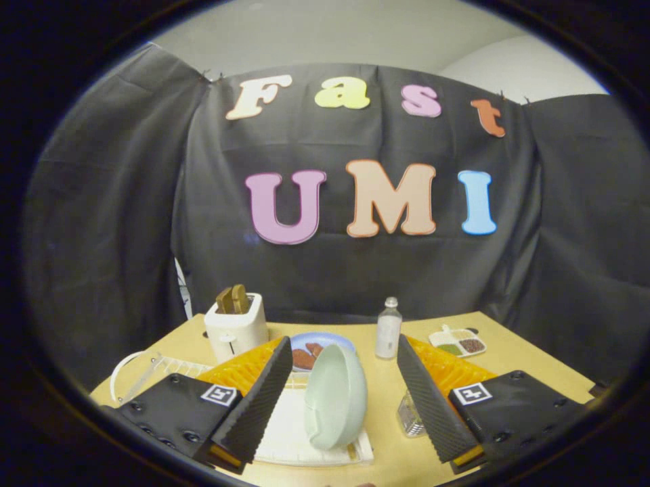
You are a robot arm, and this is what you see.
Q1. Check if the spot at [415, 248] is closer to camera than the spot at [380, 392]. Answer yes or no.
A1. No.

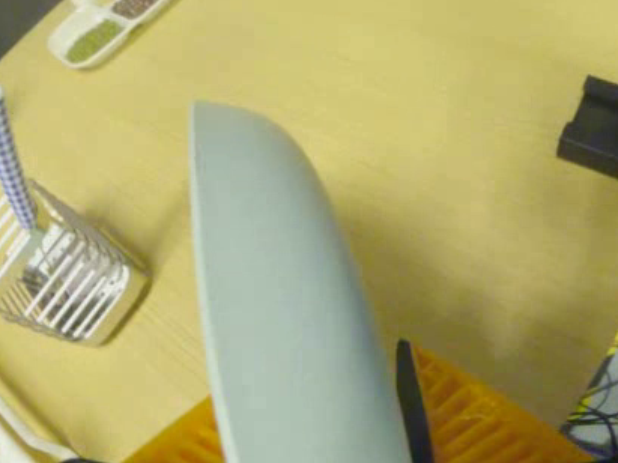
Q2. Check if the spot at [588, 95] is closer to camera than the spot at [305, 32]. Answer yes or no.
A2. Yes.

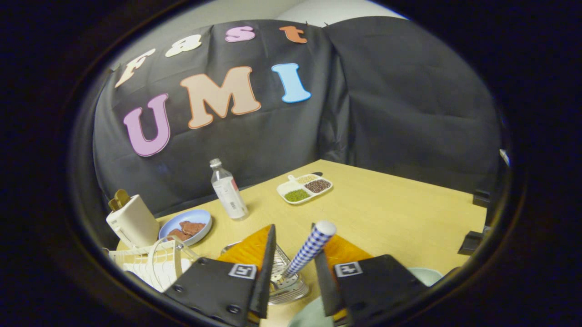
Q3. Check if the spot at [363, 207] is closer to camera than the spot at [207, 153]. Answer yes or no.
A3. Yes.

